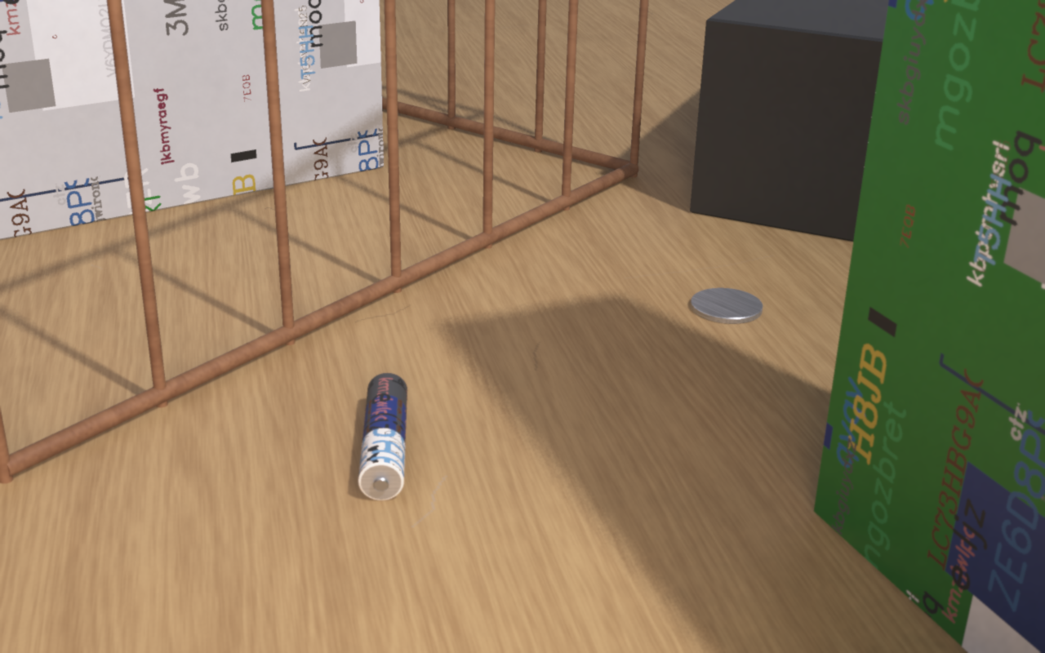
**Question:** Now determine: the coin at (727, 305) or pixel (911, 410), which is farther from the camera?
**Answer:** The coin at (727, 305) is further away.

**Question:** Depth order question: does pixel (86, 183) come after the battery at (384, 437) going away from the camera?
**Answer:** yes

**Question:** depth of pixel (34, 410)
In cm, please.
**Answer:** Roughly 33.7cm.

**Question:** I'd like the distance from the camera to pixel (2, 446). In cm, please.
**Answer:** I'd estimate 30.2cm.

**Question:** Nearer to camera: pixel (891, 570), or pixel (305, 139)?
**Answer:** Pixel (891, 570) is nearer the lens.

